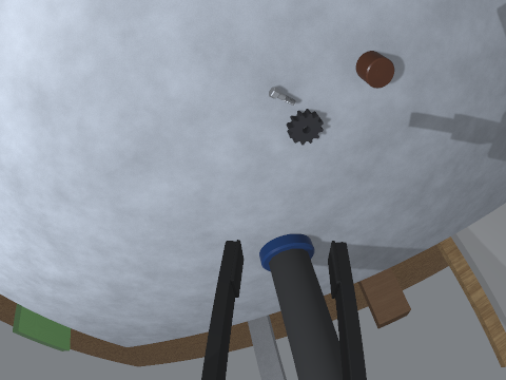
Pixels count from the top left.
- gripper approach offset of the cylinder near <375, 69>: 164 mm.
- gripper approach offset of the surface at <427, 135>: 231 mm.
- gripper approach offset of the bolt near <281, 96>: 160 mm.
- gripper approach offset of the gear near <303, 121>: 166 mm.
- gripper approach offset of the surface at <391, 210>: 247 mm.
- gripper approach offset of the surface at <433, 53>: 208 mm.
